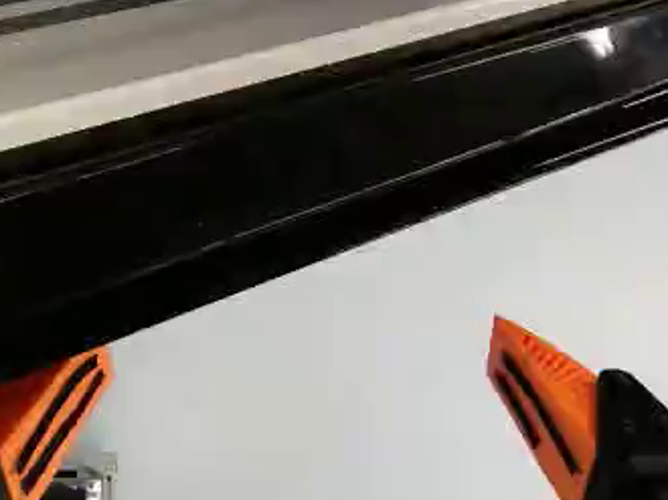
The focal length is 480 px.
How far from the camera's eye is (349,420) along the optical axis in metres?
1.071

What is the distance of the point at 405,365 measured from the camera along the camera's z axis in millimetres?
1100

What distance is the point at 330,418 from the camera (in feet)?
3.448

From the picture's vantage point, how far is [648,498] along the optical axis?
0.115 meters

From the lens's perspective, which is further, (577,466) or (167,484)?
(167,484)

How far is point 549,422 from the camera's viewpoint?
14.4 centimetres

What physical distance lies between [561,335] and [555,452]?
4.095 feet

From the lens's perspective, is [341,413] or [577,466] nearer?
[577,466]

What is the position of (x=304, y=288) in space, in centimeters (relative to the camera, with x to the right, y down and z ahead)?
(-6.0, 7.5, 96.5)

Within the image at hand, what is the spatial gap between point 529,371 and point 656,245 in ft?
4.688

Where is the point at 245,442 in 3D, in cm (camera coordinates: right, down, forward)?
(-17.9, 38.6, 98.1)

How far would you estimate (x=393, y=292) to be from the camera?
1049mm

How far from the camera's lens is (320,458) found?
1061 mm

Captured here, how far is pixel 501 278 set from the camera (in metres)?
1.156

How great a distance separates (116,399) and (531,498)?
3.639 ft

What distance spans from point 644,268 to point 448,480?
2.487 feet

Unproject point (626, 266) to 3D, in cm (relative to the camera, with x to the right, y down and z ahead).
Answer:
(75.5, 3.9, 130.9)

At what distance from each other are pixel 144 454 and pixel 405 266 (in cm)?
63.4

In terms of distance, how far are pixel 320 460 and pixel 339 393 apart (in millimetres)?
154

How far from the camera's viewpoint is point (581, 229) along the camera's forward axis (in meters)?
1.222
